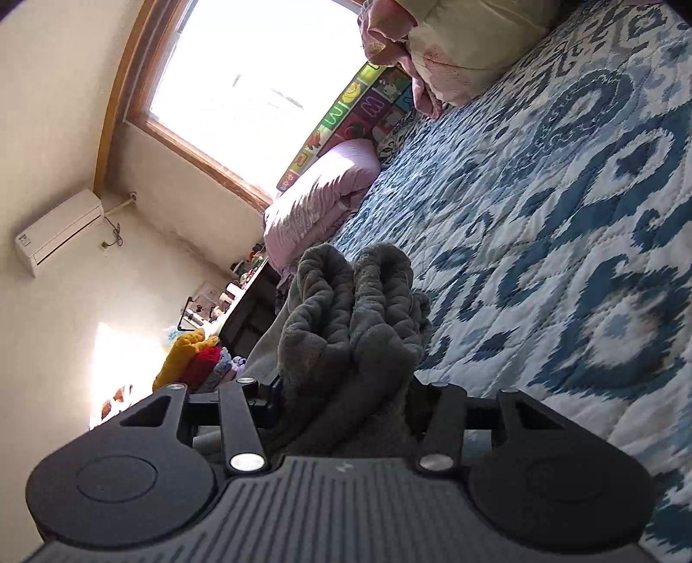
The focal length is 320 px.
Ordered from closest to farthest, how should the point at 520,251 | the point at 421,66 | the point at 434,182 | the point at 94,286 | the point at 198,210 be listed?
the point at 520,251 < the point at 434,182 < the point at 421,66 < the point at 94,286 < the point at 198,210

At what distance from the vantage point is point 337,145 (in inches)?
59.07

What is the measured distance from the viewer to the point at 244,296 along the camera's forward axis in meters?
1.77

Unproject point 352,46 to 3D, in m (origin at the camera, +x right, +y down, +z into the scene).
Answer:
(0.057, -1.338, 1.386)

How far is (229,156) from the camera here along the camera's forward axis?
1.93 m

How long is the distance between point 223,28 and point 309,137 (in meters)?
0.97

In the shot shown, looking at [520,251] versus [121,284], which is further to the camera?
[121,284]

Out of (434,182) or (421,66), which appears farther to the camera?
(421,66)

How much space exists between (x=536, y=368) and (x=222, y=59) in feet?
7.14

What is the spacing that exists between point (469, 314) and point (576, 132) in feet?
0.68

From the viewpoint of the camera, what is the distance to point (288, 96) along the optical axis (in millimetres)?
1616

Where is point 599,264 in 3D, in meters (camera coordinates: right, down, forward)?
(0.141, -0.015, 0.135)

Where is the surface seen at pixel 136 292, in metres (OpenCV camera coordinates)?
(-1.452, -0.003, 1.940)

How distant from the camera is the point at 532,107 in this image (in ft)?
1.09

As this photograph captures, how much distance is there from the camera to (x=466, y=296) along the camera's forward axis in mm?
247

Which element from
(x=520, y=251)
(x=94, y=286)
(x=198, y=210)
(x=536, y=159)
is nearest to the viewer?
(x=520, y=251)

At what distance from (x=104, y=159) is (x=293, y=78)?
1.66 meters

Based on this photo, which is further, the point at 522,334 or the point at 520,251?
the point at 520,251

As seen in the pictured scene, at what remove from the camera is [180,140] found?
6.108 ft

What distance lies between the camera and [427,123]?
1149 millimetres

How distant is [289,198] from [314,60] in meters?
0.88

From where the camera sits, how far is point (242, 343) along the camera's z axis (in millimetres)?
2238

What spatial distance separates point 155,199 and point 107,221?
0.45m
